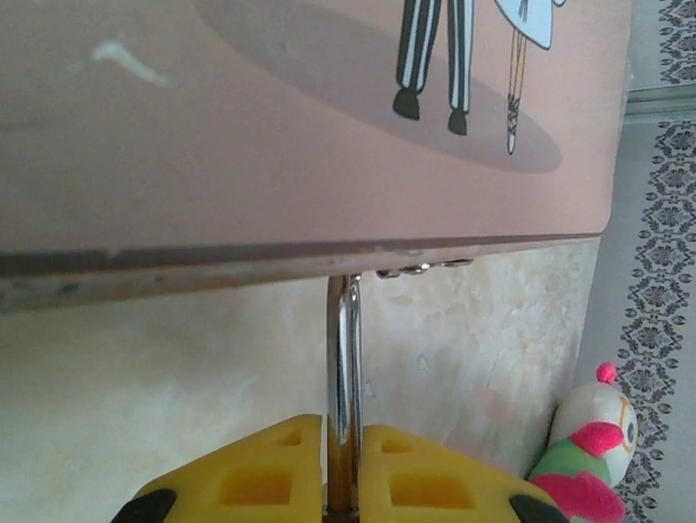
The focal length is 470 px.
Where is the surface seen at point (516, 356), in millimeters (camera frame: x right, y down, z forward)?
(143, 81, 396)

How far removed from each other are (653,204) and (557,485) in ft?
1.54

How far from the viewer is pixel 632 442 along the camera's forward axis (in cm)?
49.6

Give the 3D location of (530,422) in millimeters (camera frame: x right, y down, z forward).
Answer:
(181, 160, 460)

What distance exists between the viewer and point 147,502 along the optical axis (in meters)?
0.06

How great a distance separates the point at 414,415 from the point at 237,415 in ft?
0.43

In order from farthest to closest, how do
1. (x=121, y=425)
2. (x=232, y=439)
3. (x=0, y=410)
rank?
1. (x=232, y=439)
2. (x=121, y=425)
3. (x=0, y=410)

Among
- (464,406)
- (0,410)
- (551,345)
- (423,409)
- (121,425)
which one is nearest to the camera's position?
(0,410)

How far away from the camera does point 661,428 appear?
601 mm

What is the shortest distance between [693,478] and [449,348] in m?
0.51

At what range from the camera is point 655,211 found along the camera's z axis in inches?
27.13

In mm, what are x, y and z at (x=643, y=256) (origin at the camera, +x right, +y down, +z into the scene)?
(427, -7, 678)

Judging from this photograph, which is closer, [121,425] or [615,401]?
[121,425]

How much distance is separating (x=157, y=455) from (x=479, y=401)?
26.0 cm

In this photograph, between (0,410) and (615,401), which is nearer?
(0,410)

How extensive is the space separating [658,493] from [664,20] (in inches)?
23.48

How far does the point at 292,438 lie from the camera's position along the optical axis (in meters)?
0.08

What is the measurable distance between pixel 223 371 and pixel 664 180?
0.76 m

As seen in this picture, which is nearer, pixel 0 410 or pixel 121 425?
pixel 0 410

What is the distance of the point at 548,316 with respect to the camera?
464 millimetres

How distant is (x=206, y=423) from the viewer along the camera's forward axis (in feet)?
0.48

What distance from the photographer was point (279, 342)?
0.17 metres

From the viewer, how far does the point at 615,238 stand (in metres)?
0.70
